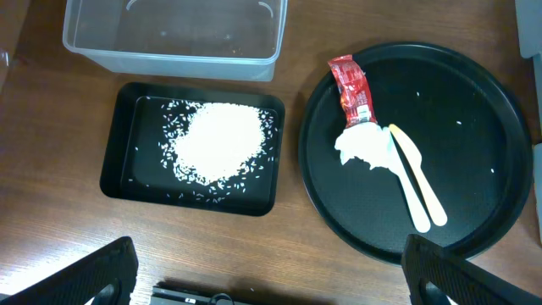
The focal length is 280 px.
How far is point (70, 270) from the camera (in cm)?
6.8
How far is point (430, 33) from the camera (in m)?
0.483
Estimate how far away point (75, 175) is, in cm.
45.8
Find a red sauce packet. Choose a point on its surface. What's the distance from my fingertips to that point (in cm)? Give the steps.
Where the fingertips would meet: pixel (269, 250), depth ≈ 9.5 cm
Red sauce packet: pixel (356, 101), depth ≈ 43.7 cm
Forward = object depth - fingertip depth = 43.7 - 9.5 = 34.2 cm
Right of the fingertips ≈ 13.6 cm
Down from the fingertips ≈ -11.6 cm
Total distance = √(forward² + right² + down²) = √(34.2² + 13.6² + (-11.6)²) = 38.6 cm
